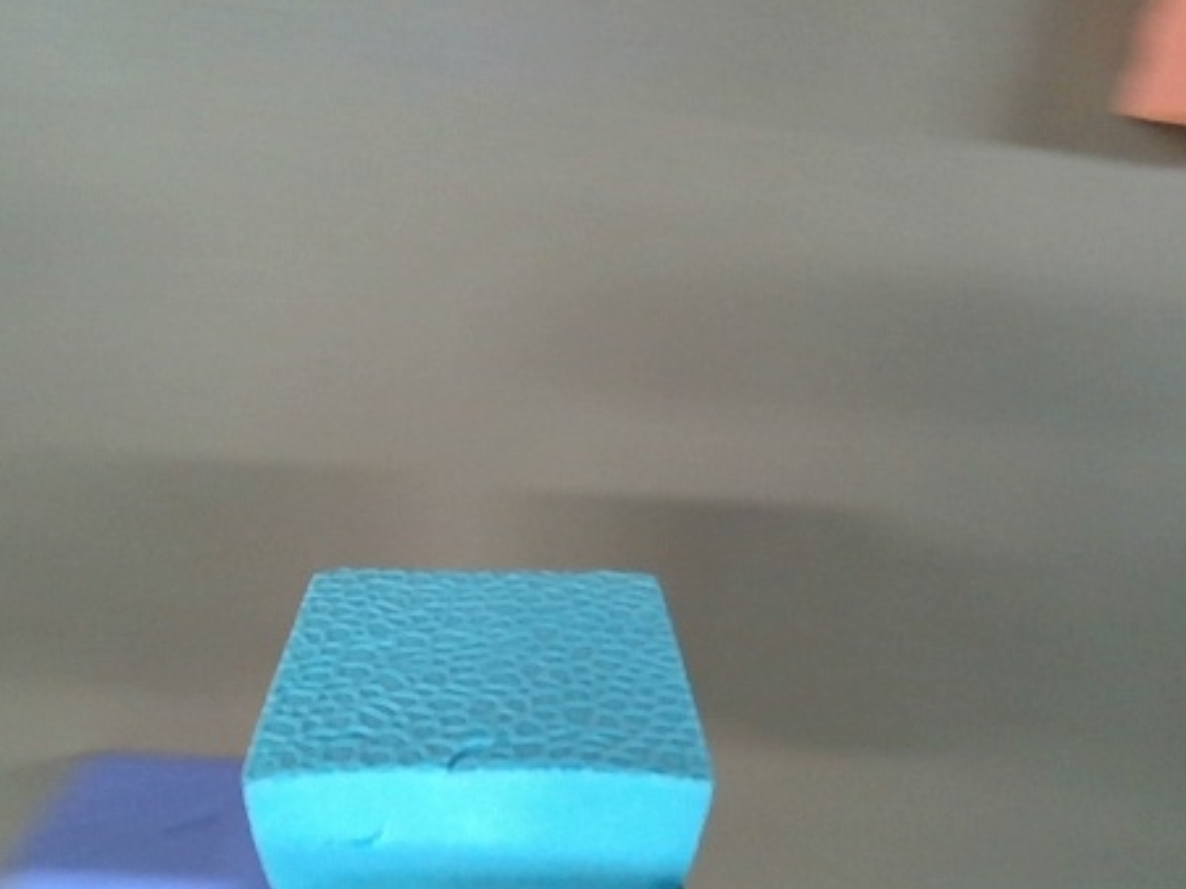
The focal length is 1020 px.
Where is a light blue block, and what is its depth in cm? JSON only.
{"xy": [482, 774], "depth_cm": 12.6}
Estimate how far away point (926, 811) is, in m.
0.33
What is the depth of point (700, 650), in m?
0.31
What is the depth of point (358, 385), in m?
0.29
